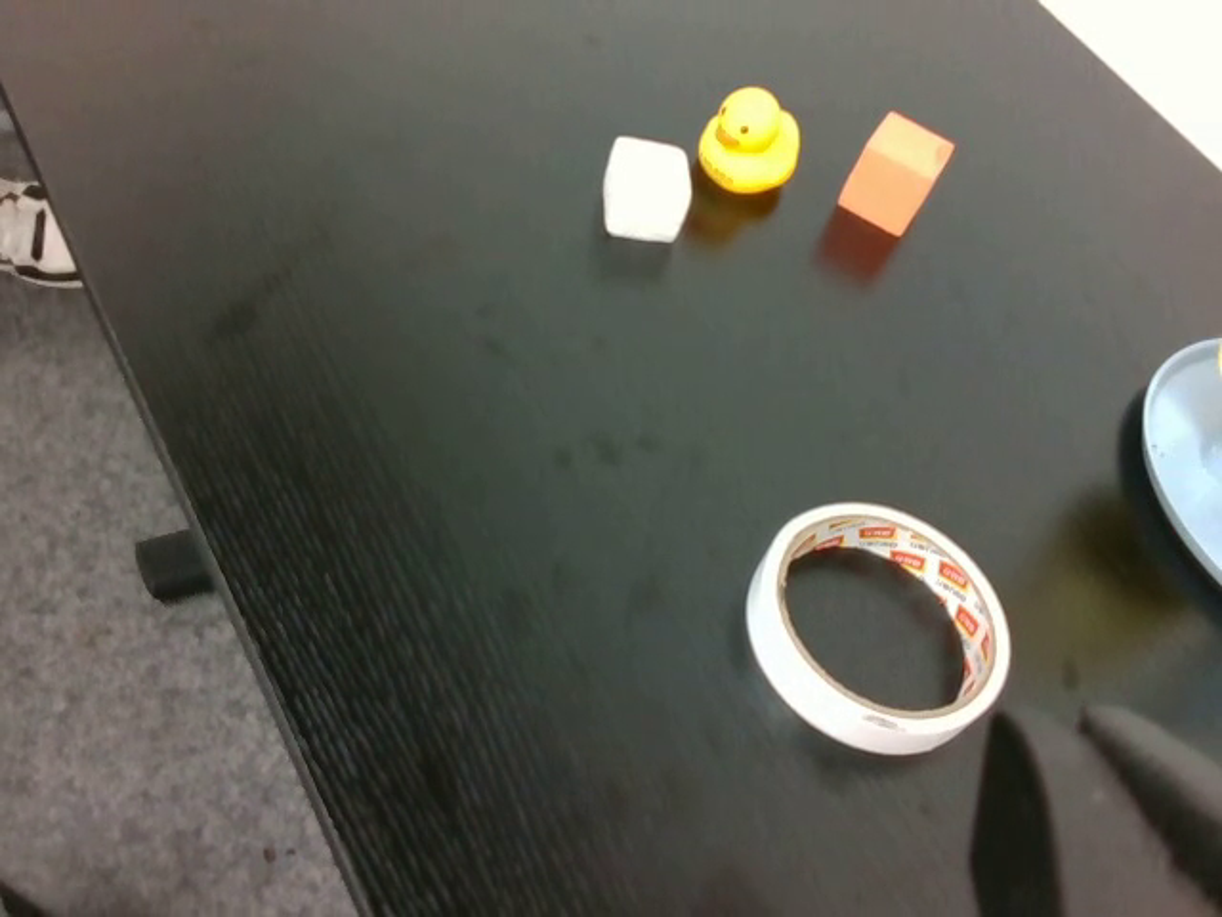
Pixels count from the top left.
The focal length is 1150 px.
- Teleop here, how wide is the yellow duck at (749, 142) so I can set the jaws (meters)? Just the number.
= 0.042
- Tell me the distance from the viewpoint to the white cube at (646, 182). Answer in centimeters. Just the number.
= 47.4
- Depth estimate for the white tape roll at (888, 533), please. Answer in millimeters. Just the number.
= 416
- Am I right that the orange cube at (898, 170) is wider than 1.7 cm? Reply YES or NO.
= YES
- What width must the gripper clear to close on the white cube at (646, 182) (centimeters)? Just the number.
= 3.5
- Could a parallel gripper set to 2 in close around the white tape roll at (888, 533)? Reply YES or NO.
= NO
